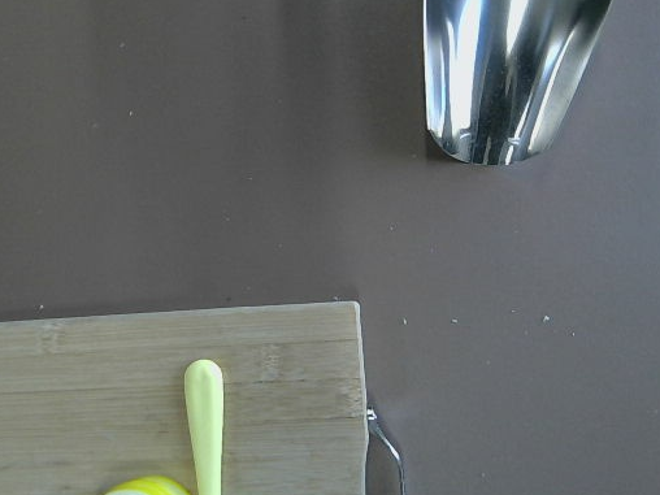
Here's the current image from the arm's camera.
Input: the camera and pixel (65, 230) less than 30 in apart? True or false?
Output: true
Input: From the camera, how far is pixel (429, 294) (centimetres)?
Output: 36 cm or so.
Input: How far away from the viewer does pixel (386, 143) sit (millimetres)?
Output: Close to 354 mm.
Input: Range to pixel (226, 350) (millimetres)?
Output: Its depth is about 352 mm.
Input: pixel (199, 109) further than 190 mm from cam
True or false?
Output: true
